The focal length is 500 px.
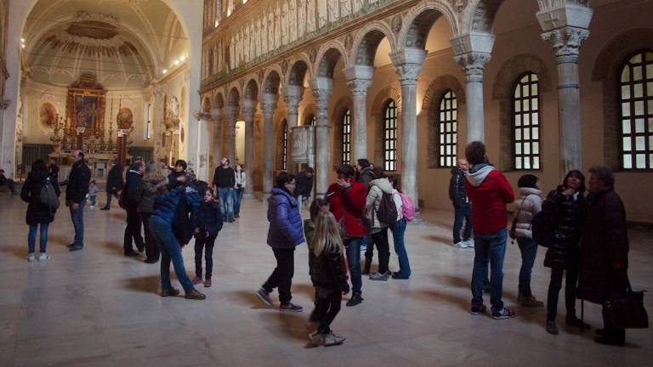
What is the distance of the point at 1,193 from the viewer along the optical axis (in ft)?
79.6

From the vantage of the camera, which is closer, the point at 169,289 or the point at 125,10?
the point at 169,289

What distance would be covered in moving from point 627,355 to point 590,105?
1147 centimetres

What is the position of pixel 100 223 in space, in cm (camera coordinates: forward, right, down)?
(1270, -568, 99)

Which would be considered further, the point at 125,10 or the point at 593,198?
the point at 125,10

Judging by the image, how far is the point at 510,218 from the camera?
14.6 m

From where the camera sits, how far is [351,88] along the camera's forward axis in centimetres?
1548

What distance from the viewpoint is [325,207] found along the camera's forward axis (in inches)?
163

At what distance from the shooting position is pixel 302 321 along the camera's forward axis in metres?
4.71

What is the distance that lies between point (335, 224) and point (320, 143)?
13227mm

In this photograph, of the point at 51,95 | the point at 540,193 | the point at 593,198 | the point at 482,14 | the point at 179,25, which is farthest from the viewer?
the point at 51,95

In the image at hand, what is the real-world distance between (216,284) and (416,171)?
8.28m

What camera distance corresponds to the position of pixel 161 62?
122ft

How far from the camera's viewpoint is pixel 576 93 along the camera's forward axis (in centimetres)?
909

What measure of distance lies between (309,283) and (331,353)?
8.17 ft

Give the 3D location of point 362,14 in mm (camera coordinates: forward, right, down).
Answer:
(14898, 1067, -5008)

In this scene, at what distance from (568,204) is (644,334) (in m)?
1.28

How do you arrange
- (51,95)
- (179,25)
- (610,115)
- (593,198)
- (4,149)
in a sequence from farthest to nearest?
(51,95), (179,25), (4,149), (610,115), (593,198)

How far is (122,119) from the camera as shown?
142ft

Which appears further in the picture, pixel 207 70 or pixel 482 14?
pixel 207 70

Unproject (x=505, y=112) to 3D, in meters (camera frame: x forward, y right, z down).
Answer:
(16.22, 5.75, -2.28)

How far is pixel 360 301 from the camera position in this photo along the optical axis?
209 inches

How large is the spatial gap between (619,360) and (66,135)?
42912 mm
